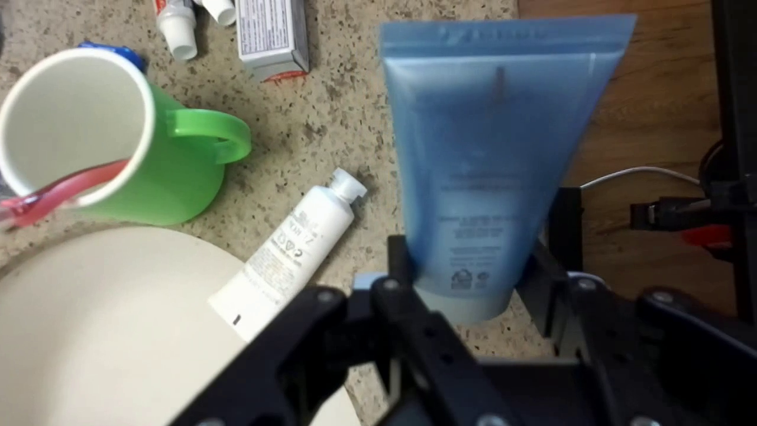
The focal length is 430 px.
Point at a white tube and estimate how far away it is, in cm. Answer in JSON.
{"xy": [290, 255], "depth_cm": 24.3}
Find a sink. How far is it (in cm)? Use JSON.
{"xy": [119, 337], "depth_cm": 27.9}
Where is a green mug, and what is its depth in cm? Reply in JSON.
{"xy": [189, 172], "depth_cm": 23.4}
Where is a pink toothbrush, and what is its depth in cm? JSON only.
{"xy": [89, 178], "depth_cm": 19.7}
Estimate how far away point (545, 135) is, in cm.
10.0
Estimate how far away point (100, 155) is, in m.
0.246
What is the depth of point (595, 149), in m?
1.183
